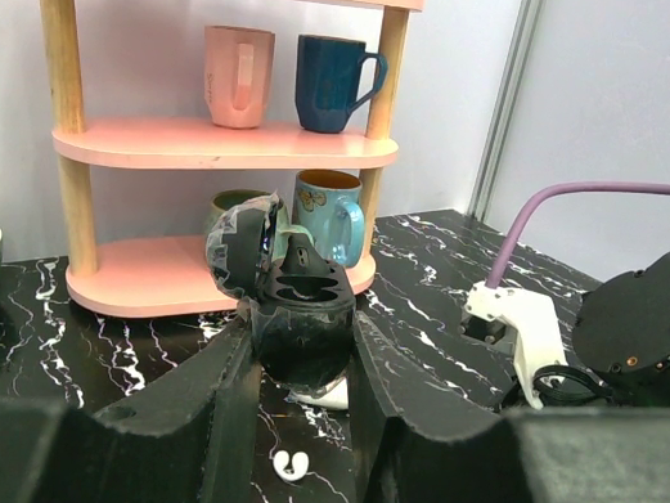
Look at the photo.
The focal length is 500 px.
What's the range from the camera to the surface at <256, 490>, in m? 0.094
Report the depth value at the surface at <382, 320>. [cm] 62.2
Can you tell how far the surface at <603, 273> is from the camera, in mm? 856
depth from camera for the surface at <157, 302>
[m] 0.540
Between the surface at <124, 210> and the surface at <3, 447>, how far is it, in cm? 69.8
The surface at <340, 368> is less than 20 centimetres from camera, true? yes
